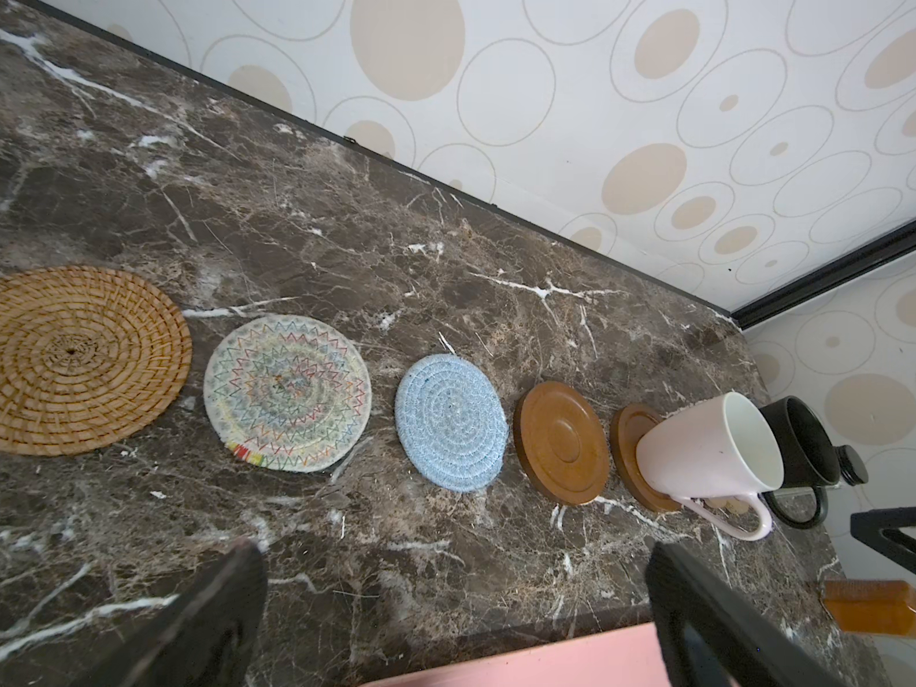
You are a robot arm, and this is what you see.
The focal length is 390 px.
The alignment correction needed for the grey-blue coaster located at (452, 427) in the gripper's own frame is 0.1 cm to the left and 10.8 cm down.
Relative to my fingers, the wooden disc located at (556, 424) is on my right.
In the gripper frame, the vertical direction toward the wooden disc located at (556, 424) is down.
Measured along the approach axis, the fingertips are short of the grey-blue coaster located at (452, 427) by 19.5 cm.
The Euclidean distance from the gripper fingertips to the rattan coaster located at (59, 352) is 25.2 cm.
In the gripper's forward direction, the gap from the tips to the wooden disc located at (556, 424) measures 24.1 cm.
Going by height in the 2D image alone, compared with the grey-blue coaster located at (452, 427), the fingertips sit lower.
